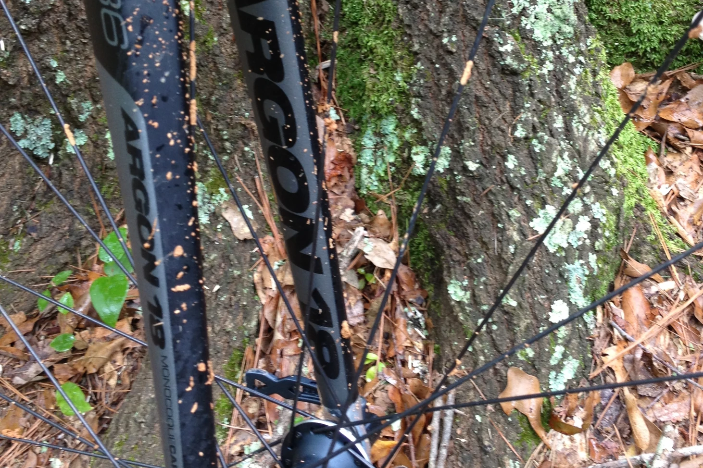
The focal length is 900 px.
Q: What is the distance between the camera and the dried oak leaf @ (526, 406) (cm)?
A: 56.2 centimeters.
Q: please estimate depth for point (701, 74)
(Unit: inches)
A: Looks like 28.2 inches.
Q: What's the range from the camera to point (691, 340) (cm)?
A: About 58.8 centimeters.
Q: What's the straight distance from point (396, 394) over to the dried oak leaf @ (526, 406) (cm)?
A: 9.2 centimeters
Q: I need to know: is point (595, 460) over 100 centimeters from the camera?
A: nope
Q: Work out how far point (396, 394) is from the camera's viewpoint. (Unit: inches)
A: That's 23.8 inches.
